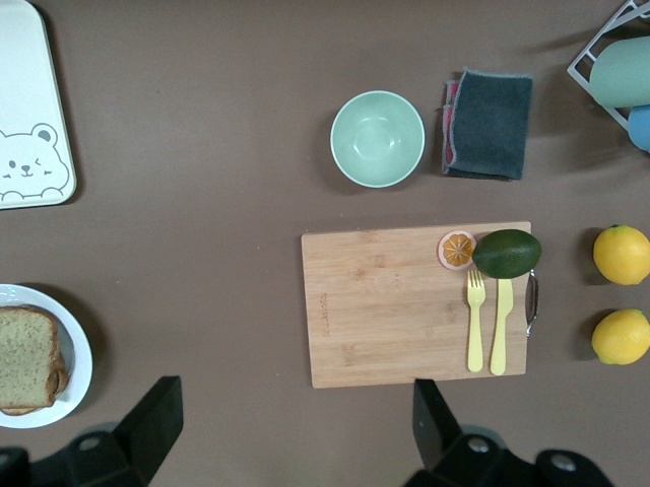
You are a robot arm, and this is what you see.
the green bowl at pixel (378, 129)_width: 12.0 centimeters
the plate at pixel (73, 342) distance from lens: 56.8 centimeters
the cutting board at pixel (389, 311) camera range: 58.0 centimeters
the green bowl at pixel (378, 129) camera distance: 53.1 centimeters
